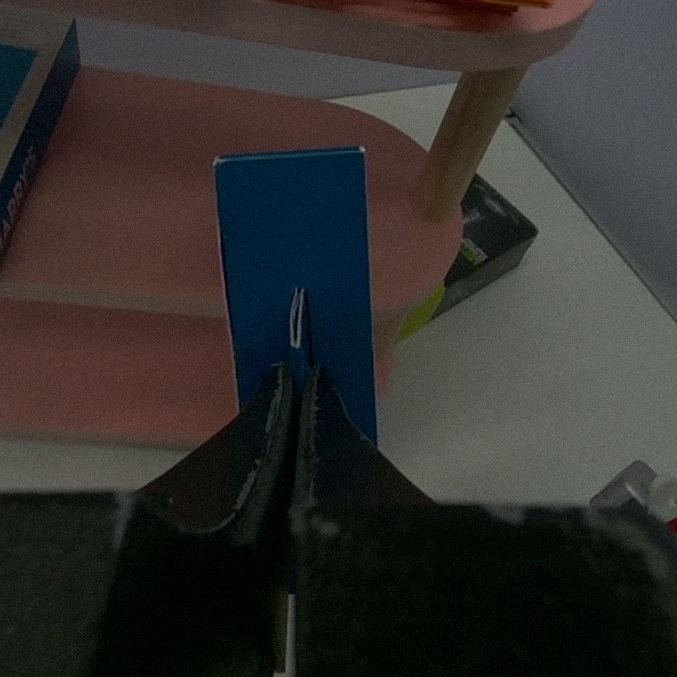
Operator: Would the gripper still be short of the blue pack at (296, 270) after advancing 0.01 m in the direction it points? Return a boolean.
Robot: True
